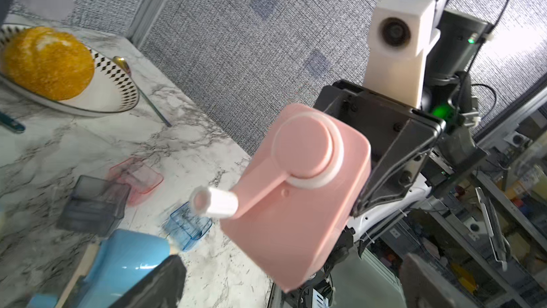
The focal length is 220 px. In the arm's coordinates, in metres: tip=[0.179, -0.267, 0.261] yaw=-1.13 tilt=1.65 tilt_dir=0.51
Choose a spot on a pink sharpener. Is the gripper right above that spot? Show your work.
Pink sharpener: pixel (302, 191)
Spot straight below the gripper: (288, 264)
Offset right in the picture ~ -0.011 m, ignoring height (the point only appears right of the landing spot because of the viewpoint)
Offset up in the picture ~ 0.015 m
Picture right, in the arm's axes = (cos(yaw), sin(yaw)) = (cos(-1.13), sin(-1.13)) = (0.427, -0.904)
Picture up, in the arm's axes = (-sin(yaw), cos(yaw)) = (0.904, 0.427)
Move = offset right * picture right + offset up * picture up = -0.011 * (0.427, -0.904) + 0.015 * (0.904, 0.427) = (0.009, 0.016) m
New position = tip + move = (0.179, -0.267) + (0.009, 0.016) = (0.188, -0.251) m
Length of the move = sqrt(0.009**2 + 0.016**2) = 0.018 m
Lined up (within 0.02 m)? 0.018 < 0.02, so yes
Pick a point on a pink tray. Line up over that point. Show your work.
Pink tray: pixel (137, 176)
Spot straight below the gripper: (288, 264)
Offset right in the picture ~ -0.118 m
Offset up in the picture ~ 0.251 m
Picture right, in the arm's axes = (cos(yaw), sin(yaw)) = (cos(-1.13), sin(-1.13)) = (0.427, -0.904)
Picture up, in the arm's axes = (-sin(yaw), cos(yaw)) = (0.904, 0.427)
Move = offset right * picture right + offset up * picture up = -0.118 * (0.427, -0.904) + 0.251 * (0.904, 0.427) = (0.177, 0.214) m
New position = tip + move = (0.179, -0.267) + (0.177, 0.214) = (0.356, -0.053) m
Length of the move = sqrt(0.177**2 + 0.214**2) = 0.278 m
Lined up before the move (within 0.02 m)? 0.278 >= 0.02, so no
